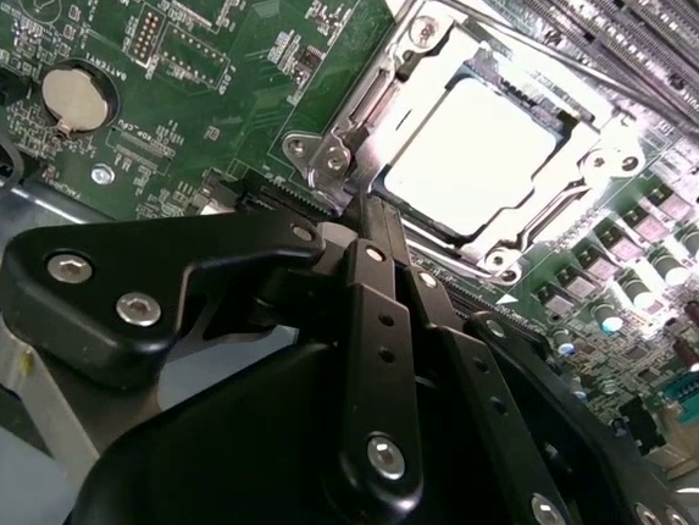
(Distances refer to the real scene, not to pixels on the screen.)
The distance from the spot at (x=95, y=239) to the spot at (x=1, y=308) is 0.7 inches.
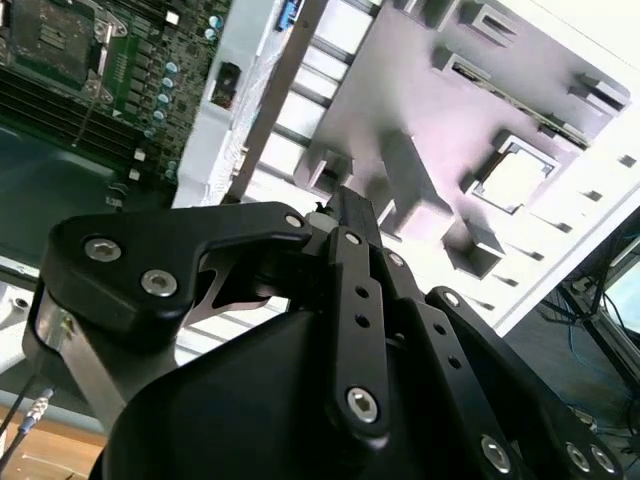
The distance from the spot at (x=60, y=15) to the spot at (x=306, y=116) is 7.9 inches.
